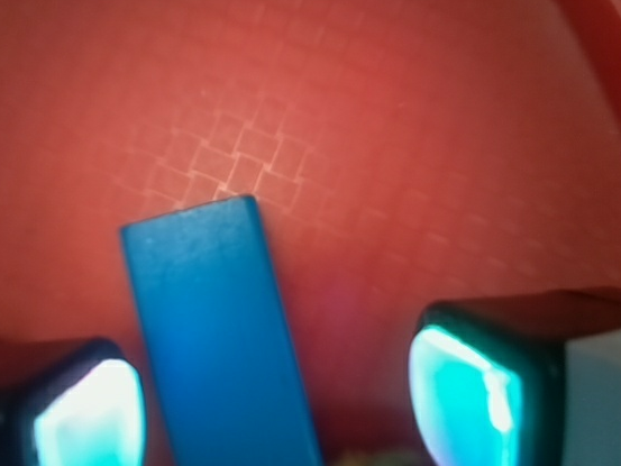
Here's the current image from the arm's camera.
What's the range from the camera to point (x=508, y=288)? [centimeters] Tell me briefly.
Depth: 9.1 cm.
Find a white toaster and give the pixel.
This photo doesn't show any white toaster.
